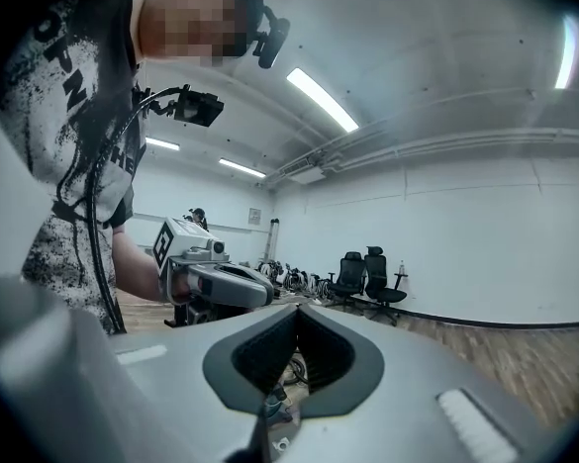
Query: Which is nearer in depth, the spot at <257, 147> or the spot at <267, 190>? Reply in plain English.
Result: That would be the spot at <257, 147>.
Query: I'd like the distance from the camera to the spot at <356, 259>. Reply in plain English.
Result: 2.78 m or so.
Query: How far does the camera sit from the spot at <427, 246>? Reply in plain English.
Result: Its depth is about 1.93 m.
